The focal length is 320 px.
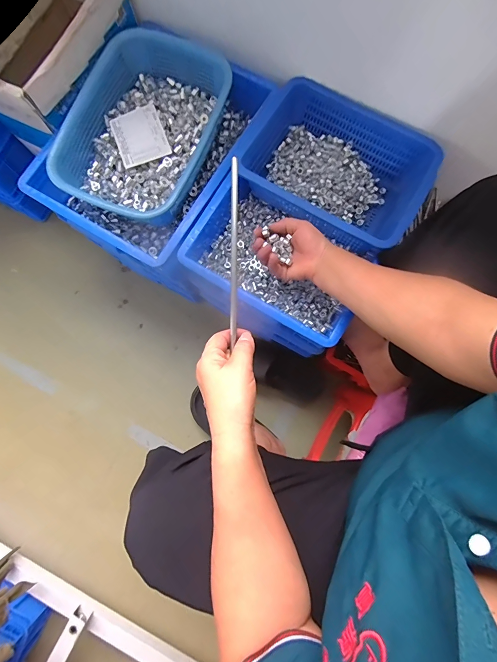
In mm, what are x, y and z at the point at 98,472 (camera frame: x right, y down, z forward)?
(-376, 353, 797)

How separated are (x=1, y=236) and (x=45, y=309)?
320 millimetres

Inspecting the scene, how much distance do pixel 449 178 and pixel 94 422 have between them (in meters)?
0.976

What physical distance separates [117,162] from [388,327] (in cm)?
56.4

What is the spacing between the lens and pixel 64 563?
75.3cm

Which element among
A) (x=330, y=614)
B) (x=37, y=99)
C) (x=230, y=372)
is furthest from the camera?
(x=37, y=99)

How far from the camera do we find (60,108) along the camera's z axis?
57.0cm

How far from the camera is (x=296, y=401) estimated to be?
0.800m

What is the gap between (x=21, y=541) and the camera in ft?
2.501

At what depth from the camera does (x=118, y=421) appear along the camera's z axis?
811 mm

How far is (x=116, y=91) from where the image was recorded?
2.038ft

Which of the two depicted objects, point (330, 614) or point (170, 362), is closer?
point (330, 614)

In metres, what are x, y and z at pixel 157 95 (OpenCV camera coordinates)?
(-0.180, -0.465, 0.629)

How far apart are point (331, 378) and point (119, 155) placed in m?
0.649

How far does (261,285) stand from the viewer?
0.603 meters

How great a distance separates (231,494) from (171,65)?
76.1 centimetres

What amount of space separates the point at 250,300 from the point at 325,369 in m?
0.333

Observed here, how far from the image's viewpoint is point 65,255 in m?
0.899

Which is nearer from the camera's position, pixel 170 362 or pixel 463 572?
pixel 463 572

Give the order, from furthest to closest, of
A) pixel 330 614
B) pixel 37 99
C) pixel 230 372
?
1. pixel 37 99
2. pixel 230 372
3. pixel 330 614

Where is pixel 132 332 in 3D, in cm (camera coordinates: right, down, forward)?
(-30.4, 0.5, 83.6)

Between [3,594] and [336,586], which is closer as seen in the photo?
[336,586]

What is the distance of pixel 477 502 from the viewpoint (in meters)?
0.192
